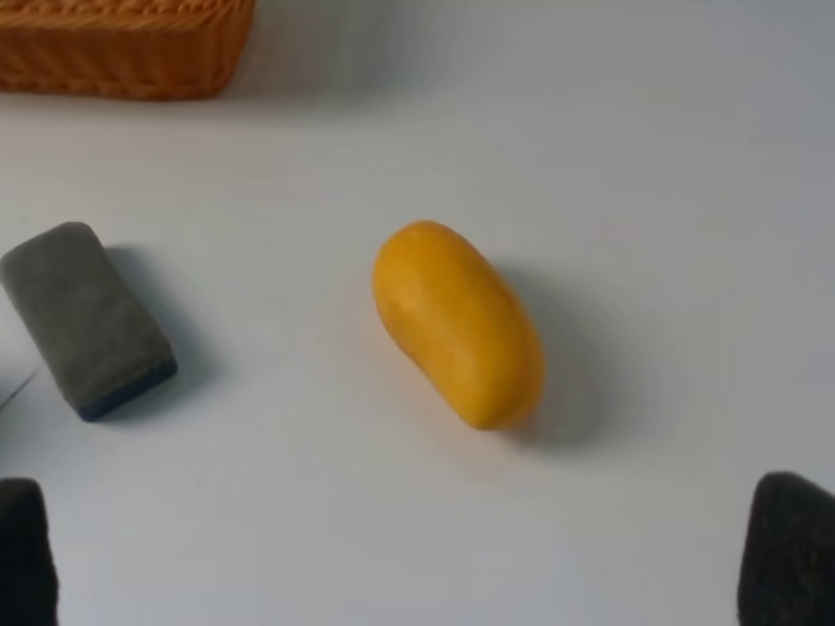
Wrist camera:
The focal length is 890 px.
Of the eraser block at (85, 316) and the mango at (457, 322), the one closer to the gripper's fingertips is the mango.
